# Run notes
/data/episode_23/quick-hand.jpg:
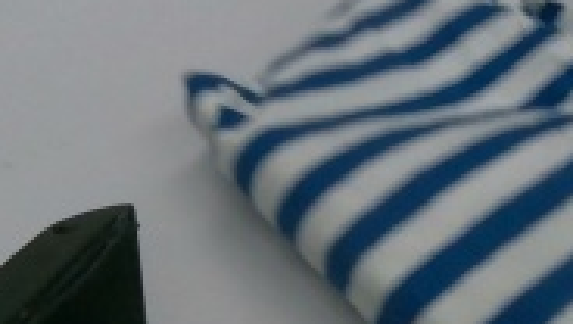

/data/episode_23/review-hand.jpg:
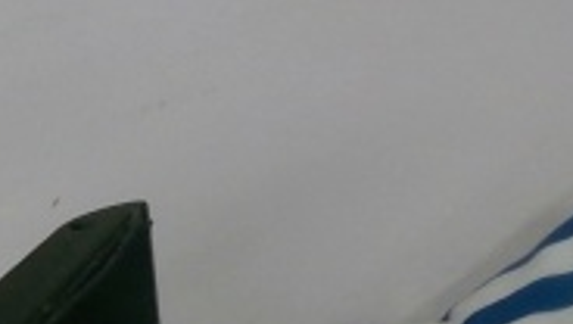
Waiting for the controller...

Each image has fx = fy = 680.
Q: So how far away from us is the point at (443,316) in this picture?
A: 17 centimeters
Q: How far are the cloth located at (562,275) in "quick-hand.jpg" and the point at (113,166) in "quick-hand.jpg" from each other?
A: 15 centimeters
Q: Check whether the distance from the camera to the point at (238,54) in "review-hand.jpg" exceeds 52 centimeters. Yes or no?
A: no
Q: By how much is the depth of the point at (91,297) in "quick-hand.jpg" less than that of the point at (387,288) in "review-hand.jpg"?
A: 10 centimeters
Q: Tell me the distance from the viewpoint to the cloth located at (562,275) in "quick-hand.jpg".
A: 16 centimeters
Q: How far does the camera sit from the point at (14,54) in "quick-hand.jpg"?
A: 28 centimeters
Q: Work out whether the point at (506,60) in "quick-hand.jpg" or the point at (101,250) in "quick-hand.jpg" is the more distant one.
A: the point at (506,60) in "quick-hand.jpg"
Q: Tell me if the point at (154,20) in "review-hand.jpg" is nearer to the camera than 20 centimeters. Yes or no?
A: no
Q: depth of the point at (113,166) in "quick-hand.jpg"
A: 23 centimeters
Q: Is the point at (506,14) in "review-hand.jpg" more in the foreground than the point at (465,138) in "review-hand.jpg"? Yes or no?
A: no
